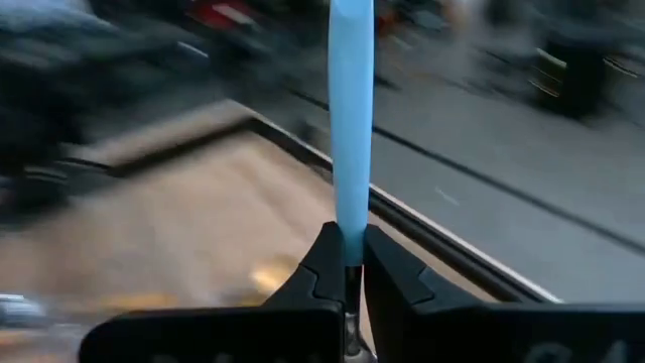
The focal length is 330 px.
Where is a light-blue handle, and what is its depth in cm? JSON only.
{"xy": [350, 121], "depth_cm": 8.9}
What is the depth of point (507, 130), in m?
2.267
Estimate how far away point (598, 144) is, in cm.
204.1
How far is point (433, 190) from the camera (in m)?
1.811
